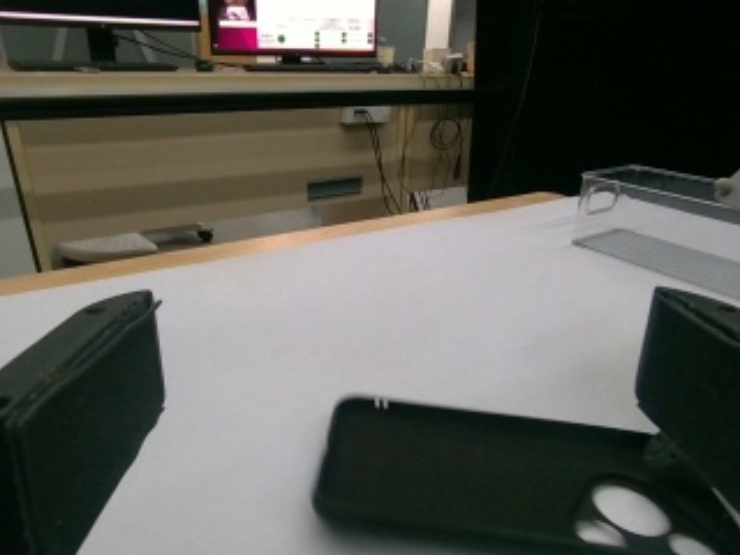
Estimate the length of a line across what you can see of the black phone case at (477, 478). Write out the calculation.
Real span: about 17.0 cm
Edges: (325, 459), (724, 510)
Apparent span = sqrt((724 - 325)^2 + (510 - 459)^2) = 402 px
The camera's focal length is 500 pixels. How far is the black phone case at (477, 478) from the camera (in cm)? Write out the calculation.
Distance from the camera = focal length * real span / apparent span = 500 * 17.0 / 402 = 21.1 cm
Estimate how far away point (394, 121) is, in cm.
171.0
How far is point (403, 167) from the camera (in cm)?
179.9
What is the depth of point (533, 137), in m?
1.461
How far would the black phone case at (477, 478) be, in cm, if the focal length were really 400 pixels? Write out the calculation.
Distance from the camera = focal length * real span / apparent span = 400 * 17.0 / 402 = 16.9 cm
